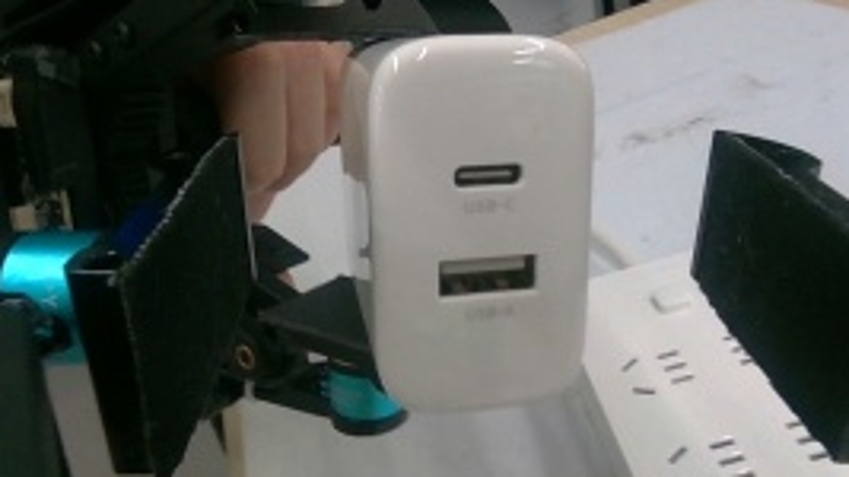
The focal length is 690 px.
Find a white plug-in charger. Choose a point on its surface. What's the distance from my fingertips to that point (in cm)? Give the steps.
Where the fingertips would meet: pixel (474, 267), depth ≈ 11.2 cm
White plug-in charger: pixel (469, 106), depth ≈ 8.3 cm
Ahead = object depth - fingertip depth = 8.3 - 11.2 = -2.9 cm
Right of the fingertips ≈ -0.3 cm
Down from the fingertips ≈ -2.1 cm
Straight-line distance = √(ahead² + right² + down²) = √((-2.9)² + (-0.3)² + (-2.1)²) = 3.6 cm
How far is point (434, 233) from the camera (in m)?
0.087
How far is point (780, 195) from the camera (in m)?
0.094
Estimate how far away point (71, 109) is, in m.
0.150
